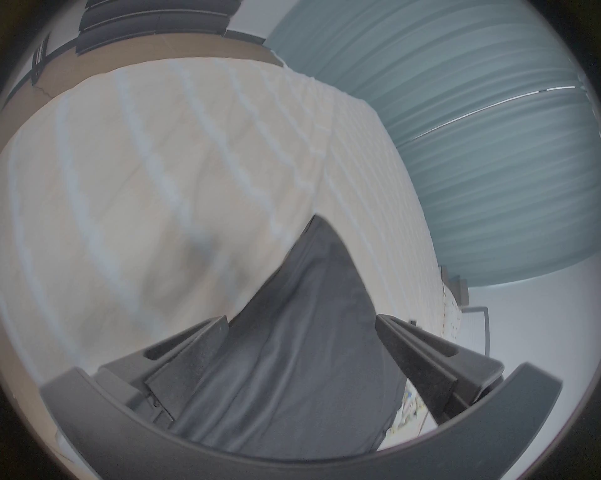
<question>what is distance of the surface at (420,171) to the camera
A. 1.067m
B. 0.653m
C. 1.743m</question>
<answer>A.</answer>
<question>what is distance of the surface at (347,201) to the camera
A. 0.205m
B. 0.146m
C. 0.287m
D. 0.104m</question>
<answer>C.</answer>
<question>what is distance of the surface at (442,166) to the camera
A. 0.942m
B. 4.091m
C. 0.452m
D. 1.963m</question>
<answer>A.</answer>
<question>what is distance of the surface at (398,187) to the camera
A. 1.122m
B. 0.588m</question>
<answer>B.</answer>
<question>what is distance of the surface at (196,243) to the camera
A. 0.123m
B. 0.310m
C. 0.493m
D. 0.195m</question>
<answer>A.</answer>
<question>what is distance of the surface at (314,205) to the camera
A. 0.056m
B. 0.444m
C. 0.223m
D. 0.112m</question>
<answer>C.</answer>
